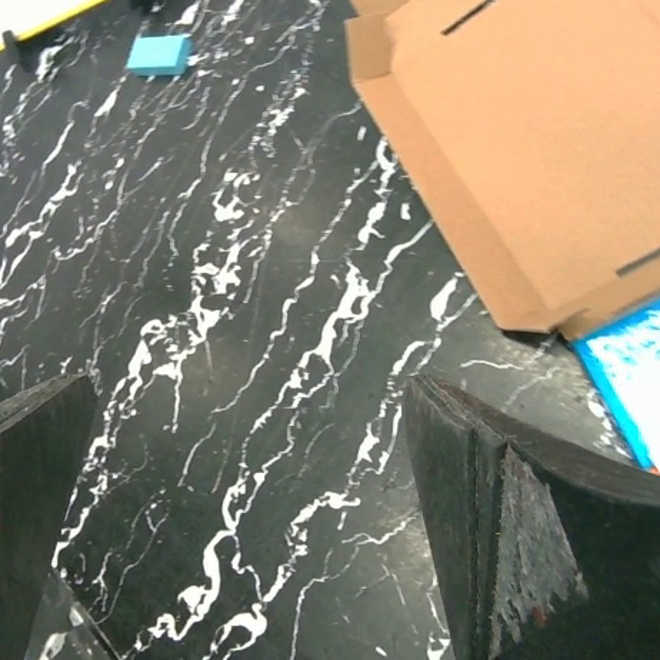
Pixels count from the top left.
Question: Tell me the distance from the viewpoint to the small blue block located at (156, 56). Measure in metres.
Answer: It's about 0.484 metres away.

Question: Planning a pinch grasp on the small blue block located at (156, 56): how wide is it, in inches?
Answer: It measures about 1.2 inches.

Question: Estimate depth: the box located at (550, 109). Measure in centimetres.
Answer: Looks like 33.0 centimetres.

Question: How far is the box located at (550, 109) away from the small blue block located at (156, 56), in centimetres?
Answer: That's roughly 32.4 centimetres.

